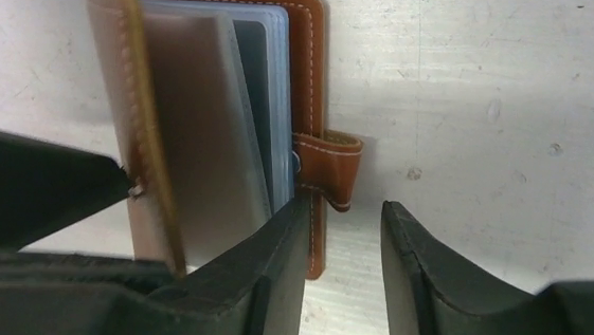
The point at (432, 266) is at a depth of 8.6 cm.
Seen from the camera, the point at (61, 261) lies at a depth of 8.7 cm.
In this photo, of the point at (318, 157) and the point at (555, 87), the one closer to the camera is the point at (555, 87).
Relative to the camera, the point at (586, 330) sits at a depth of 3.0 cm.
